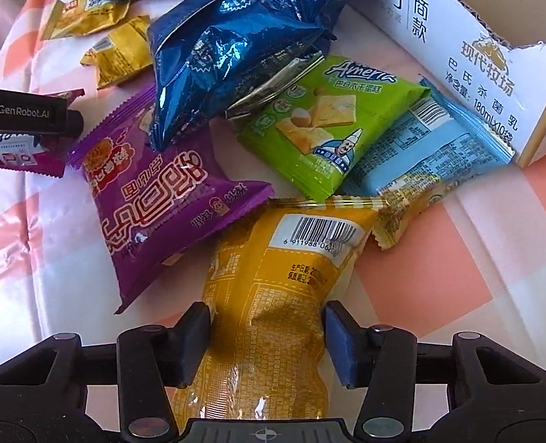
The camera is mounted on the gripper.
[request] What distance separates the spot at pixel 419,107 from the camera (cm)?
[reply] approx. 19.4cm
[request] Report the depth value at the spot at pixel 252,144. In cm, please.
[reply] approx. 21.0cm
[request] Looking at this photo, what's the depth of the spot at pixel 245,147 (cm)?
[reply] approx. 22.2cm
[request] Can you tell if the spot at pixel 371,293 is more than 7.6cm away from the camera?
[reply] yes
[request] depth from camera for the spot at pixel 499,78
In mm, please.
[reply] approx. 163mm
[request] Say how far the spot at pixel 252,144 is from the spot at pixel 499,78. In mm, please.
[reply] approx. 132mm
